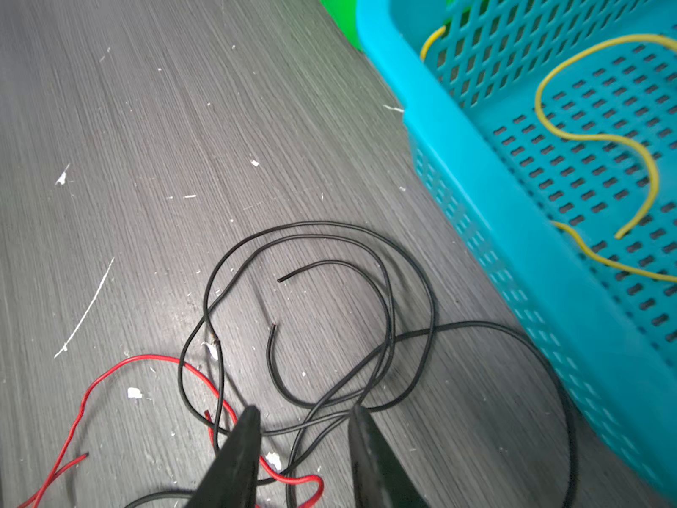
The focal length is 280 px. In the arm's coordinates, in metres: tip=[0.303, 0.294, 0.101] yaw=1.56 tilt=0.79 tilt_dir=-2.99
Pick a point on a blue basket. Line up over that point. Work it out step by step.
Blue basket: pixel (633, 337)
Where the gripper would land: (331, 390)
Offset right in the picture ≈ 0.084 m
Offset up in the picture ≈ 0.024 m
Picture right, in the arm's axes = (cos(yaw), sin(yaw)) = (cos(1.56), sin(1.56)) = (0.011, 1.000)
Picture up, in the arm's axes = (-sin(yaw), cos(yaw)) = (-1.000, 0.011)
Move = offset right × picture right + offset up × picture up = 0.084 × (0.011, 1.000) + 0.024 × (-1.000, 0.011) = (-0.023, 0.084) m
Goal = tip + move = (0.303, 0.294) + (-0.023, 0.084) = (0.280, 0.378) m
Distance to move = √((-0.023)² + 0.084²) = 0.087 m
Lined up already (within 0.02 m)? 0.087 ≥ 0.02, so no
